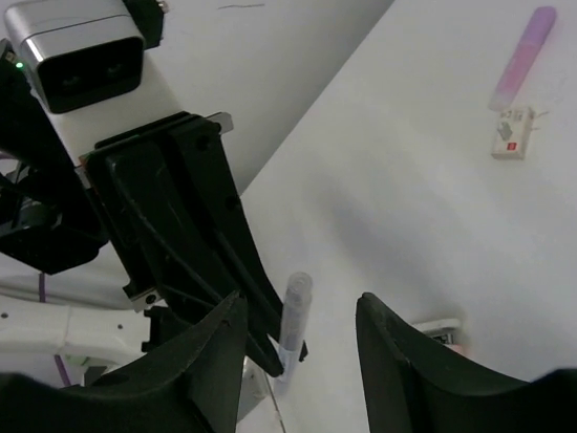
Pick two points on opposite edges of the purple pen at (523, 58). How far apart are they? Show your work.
True span ≈ 12.5 cm
Endpoints: (497, 110), (549, 7)
Span in the image = √((549 - 497)² + (110 - 7)²) = 115 px
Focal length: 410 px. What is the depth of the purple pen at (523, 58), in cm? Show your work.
Depth = focal length × true span / span in the image = 410 × 12.5 / 115 = 44.6 cm
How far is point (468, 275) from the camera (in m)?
0.430
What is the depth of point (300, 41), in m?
0.735
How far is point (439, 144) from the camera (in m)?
0.506
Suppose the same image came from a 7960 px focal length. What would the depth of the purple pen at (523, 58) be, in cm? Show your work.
Depth = focal length × true span / span in the image = 7960 × 12.5 / 115 = 865.2 cm
